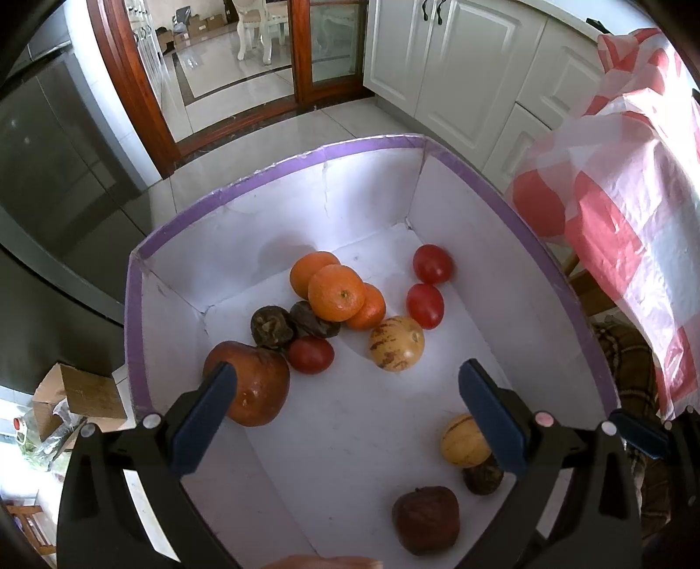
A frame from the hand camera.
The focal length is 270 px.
<question>how much further back is pixel (494, 176) compared to pixel (509, 258)
Reply in plain English.</question>
<answer>Estimated 61 cm.</answer>
<question>If I'm looking through this camera, how far away is pixel (332, 221)? Reply in plain English.</question>
<answer>Its depth is about 23 cm.</answer>
<question>How far is it from pixel (332, 221) over to pixel (427, 465)? Reply in plain English.</question>
<answer>I get 23 cm.</answer>
<question>Between pixel (261, 201) and pixel (444, 203), which is further from where the shot was taken? Reply in plain English.</question>
<answer>I think pixel (444, 203).</answer>
<question>How far into the scene is pixel (427, 465), counting from the camera? Reply in plain English.</question>
<answer>Pixel (427, 465) sits about 19 cm away.</answer>
<question>Where along the depth axis is pixel (463, 248), counting from the camera? Reply in plain English.</question>
<answer>I'd estimate 22 cm.</answer>
<question>Let me check the distance from pixel (509, 258) to pixel (261, 201). Reply in plain English.</question>
<answer>Straight line: 18 cm.</answer>
<question>Distance, pixel (463, 248) to pixel (444, 203)? Reply in plain English.</question>
<answer>I'd say 4 cm.</answer>
